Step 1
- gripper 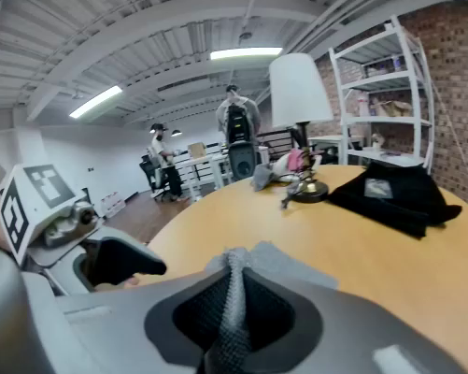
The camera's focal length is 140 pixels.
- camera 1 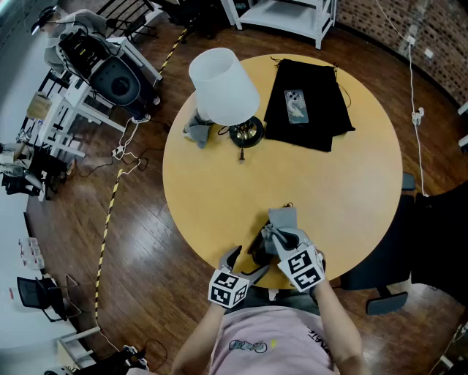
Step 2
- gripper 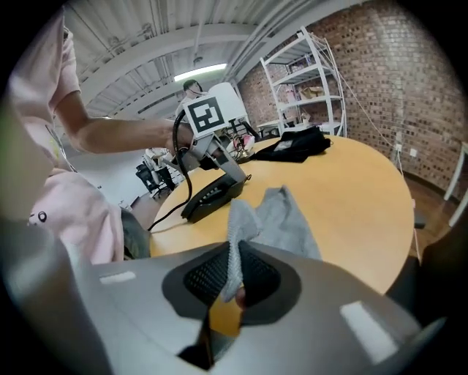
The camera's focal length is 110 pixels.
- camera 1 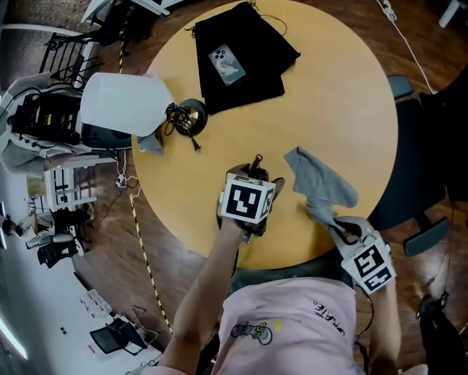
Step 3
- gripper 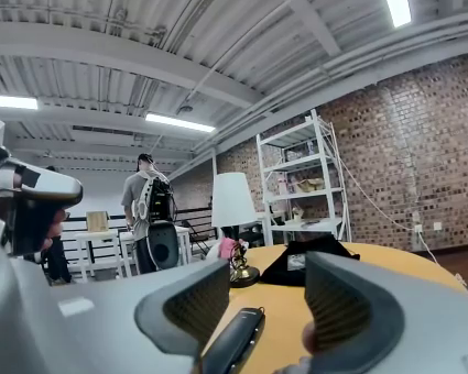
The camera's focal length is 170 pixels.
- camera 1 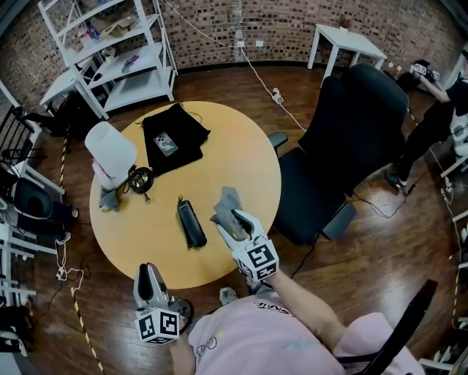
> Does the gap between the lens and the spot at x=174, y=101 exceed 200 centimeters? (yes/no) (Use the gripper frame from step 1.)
Yes.
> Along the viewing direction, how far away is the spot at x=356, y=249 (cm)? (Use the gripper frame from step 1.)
Around 17.8 centimeters.
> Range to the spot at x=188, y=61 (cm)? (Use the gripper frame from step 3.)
Around 202.2 centimeters.
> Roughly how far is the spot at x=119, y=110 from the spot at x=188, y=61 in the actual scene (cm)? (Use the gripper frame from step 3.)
Around 213.9 centimeters.
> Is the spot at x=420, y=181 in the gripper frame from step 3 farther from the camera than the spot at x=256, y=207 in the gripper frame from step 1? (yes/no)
Yes.
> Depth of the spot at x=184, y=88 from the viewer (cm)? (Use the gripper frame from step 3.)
Around 271.1 centimeters.
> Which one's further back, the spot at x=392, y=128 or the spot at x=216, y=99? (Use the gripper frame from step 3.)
The spot at x=216, y=99.
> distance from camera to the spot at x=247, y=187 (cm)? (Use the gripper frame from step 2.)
Around 37.6 centimeters.
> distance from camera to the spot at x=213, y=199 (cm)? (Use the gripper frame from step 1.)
Around 52.9 centimeters.
